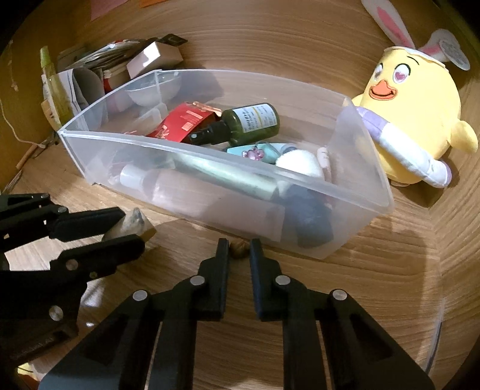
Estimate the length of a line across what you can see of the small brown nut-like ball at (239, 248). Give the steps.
True size ≈ 1.4 cm
Edges: (239, 239), (239, 259)
Size in the image = 259 − 239 = 20 px
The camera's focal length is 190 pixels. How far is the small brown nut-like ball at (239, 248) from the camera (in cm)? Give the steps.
Distance from the camera = focal length × true size / size in the image = 190 × 1.4 / 20 = 13.3 cm
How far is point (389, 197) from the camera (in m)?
0.068
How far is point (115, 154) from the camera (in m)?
0.105
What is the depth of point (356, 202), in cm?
6.8
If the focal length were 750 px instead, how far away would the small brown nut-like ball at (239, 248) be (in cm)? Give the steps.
Distance from the camera = focal length × true size / size in the image = 750 × 1.4 / 20 = 52.5 cm
